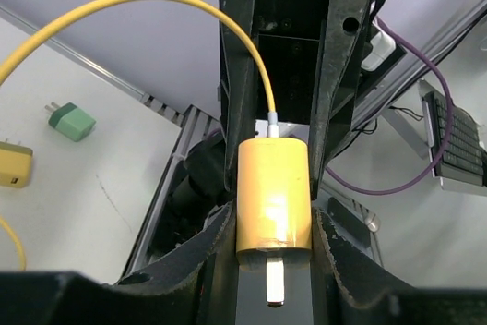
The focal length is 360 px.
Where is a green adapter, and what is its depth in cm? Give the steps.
Pixel: (73, 121)
Edges: (59, 131), (77, 107)
Size in pixels = √((77 - 59)² + (131 - 107)²) = 30 px
Physical size ≈ 4.3 cm
Depth = focal length × physical size / size in pixels = 360 × 4.3 / 30 = 51.6 cm
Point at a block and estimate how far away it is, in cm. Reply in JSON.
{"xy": [274, 200], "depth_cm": 12.1}
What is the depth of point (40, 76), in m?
0.55
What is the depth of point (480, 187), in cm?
77.8
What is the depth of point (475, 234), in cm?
117.0
